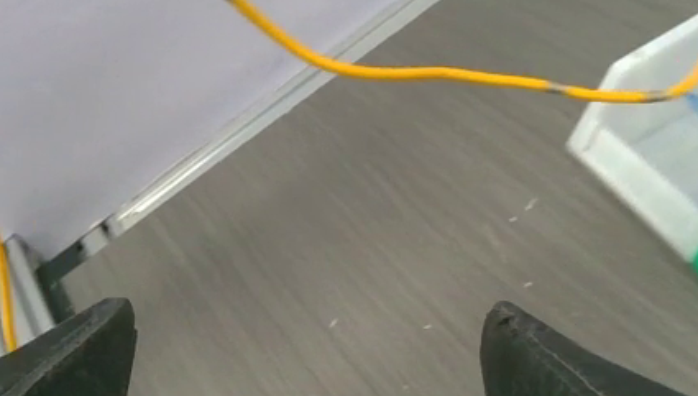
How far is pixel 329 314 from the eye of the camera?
518 millimetres

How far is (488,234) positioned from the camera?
519 mm

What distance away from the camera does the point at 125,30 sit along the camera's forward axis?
638mm

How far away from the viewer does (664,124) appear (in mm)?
522

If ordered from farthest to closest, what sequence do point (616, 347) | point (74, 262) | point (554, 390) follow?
point (74, 262), point (616, 347), point (554, 390)

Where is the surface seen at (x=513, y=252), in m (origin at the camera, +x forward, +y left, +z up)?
(0.502, -0.114, -0.039)

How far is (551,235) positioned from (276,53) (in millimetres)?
371

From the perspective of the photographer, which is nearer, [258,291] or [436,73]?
[258,291]

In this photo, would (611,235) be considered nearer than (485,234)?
Yes

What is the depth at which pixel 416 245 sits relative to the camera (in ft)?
1.743

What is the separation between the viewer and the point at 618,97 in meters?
0.483

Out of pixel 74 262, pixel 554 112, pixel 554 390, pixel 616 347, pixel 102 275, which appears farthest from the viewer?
pixel 74 262

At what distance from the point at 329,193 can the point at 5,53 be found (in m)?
0.297

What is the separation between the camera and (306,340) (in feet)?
1.676

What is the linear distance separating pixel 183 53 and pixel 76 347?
607 millimetres

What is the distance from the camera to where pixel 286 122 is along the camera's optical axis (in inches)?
25.99

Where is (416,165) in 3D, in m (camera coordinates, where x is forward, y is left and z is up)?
(0.580, -0.054, 0.026)

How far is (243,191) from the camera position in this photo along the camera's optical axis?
62.3 centimetres

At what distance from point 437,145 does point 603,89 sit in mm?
145

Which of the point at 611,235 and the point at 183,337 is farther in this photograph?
the point at 183,337

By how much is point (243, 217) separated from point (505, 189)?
21.8 cm

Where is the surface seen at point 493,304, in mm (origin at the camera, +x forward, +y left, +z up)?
(482, -97, -73)

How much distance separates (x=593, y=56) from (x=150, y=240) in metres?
0.407
